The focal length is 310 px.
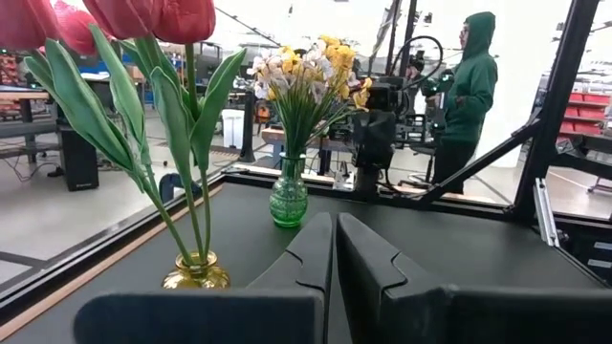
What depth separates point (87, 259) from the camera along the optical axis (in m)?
0.424

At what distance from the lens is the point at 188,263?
0.278 meters

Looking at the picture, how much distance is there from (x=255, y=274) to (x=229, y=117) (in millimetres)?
5312

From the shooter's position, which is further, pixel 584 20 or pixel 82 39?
pixel 584 20

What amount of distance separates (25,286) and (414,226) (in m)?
0.626

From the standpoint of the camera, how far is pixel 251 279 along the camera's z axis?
43.0 centimetres

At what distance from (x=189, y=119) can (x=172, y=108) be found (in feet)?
0.129

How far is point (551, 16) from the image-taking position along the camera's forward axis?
3977 millimetres

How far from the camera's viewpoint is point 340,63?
0.493 meters

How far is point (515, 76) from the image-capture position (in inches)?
167.57

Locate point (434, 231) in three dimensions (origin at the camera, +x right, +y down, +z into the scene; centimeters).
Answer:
(25.8, 11.6, 63.1)

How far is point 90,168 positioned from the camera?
11.150ft

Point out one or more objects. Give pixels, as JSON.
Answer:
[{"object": "green hoodie", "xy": [469, 91]}]

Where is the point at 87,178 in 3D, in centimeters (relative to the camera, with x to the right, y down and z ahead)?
(-244.5, 3.5, 340.4)

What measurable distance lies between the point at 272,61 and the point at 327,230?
1.448ft

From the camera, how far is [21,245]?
2.268 metres

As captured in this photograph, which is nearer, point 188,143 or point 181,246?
point 188,143

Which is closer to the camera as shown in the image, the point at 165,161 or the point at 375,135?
the point at 375,135
